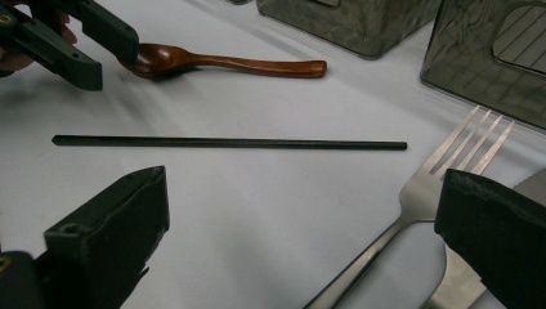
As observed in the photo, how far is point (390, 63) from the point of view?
8.11 inches

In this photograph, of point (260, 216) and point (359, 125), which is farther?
point (359, 125)

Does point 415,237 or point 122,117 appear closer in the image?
point 415,237

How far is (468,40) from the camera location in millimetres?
152

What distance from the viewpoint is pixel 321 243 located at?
0.427 ft

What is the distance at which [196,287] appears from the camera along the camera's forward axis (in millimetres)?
126

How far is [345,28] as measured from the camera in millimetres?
212

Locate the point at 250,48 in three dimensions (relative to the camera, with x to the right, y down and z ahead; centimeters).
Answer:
(-2.0, -9.5, 25.1)

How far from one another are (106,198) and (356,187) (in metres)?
0.12

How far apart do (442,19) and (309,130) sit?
9.7 cm

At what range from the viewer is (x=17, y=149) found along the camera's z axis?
21.0 cm

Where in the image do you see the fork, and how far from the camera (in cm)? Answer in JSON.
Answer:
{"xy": [452, 155], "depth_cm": 14.9}

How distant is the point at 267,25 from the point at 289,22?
0.081 ft

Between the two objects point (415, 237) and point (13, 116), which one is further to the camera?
point (13, 116)

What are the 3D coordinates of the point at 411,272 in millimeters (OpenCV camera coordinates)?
(58, 49, 116)

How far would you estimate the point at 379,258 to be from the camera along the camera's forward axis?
4.79 inches

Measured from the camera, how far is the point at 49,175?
187 millimetres

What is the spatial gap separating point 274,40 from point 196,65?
74mm
